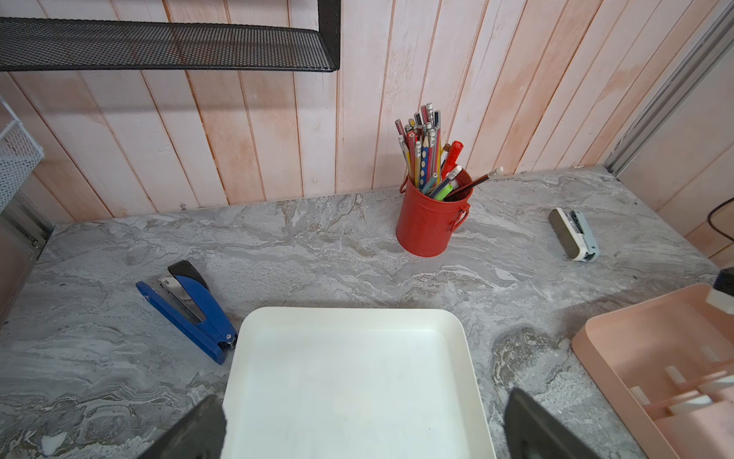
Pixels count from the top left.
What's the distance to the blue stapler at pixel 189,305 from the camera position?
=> About 35.1 centimetres
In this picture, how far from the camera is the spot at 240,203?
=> About 50.0 centimetres
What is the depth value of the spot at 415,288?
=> About 42.2 centimetres
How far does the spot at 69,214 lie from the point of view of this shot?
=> About 46.0 centimetres
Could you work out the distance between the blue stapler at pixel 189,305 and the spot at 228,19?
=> About 33.3 centimetres
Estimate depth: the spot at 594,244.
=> About 47.3 centimetres
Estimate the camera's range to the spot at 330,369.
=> About 33.6 centimetres
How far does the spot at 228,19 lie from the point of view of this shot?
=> About 35.8 centimetres
